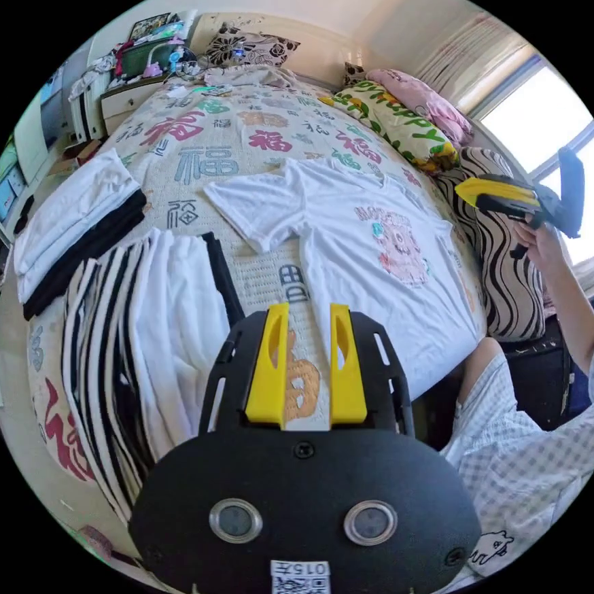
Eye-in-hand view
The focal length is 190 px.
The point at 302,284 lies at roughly 29.0 centimetres from the camera.
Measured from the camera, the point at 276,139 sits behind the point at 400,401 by 35.1 centimetres.
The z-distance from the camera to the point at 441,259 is 46.1 centimetres.
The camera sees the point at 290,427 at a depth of 21.5 centimetres.
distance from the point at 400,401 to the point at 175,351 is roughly 16.5 centimetres
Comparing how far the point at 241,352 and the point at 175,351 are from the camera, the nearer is the point at 241,352.
